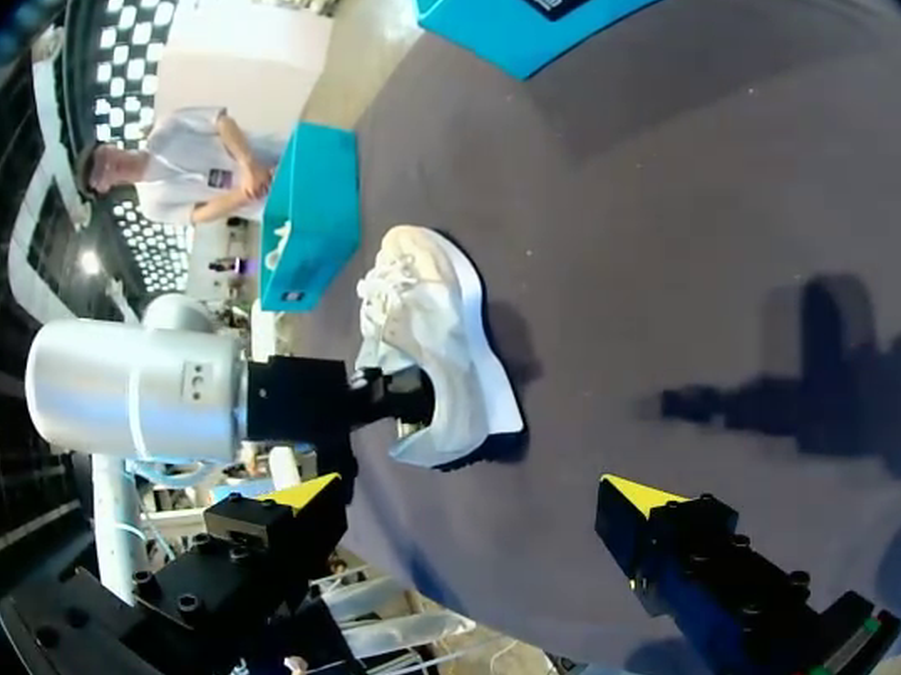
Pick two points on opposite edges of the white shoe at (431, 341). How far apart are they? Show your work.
Actual size ≈ 13.0 cm
Edges: (358, 365), (482, 326)
Apparent size = √((482 - 358)² + (365 - 326)²) = 130 px
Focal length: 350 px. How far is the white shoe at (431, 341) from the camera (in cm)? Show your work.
Depth = focal length · actual size / apparent size = 350 · 13.0 / 130 = 35.0 cm
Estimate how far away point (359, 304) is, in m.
0.608
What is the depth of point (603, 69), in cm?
23.1
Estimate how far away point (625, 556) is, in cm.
8.0
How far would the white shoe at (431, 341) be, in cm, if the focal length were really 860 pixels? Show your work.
Depth = focal length · actual size / apparent size = 860 · 13.0 / 130 = 86.0 cm
